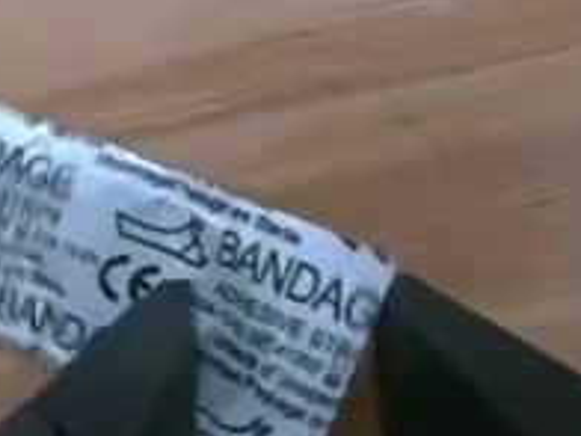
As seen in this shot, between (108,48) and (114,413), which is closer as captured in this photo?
(114,413)

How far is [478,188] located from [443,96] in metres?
0.011

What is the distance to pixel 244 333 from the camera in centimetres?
10.4

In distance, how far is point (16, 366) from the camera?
0.366 ft

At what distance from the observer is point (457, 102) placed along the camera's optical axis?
0.348 ft

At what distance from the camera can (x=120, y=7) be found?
11.0 centimetres

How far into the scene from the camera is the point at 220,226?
103mm

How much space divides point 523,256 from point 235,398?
34 mm

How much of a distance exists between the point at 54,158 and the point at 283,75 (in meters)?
0.027

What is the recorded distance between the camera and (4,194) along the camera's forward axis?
0.348ft

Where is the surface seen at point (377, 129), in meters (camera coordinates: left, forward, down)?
(-0.009, 0.107, -0.010)

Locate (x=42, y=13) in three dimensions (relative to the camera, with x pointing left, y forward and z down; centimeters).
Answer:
(3.0, 11.1, -2.4)

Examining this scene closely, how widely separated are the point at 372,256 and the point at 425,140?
1.4cm

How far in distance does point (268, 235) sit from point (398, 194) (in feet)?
0.050

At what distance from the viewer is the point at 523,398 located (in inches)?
3.06

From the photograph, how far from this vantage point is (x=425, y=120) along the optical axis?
106mm

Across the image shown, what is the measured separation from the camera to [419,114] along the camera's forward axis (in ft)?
0.349

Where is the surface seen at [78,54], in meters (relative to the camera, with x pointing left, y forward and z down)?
(0.025, 0.111, -0.019)
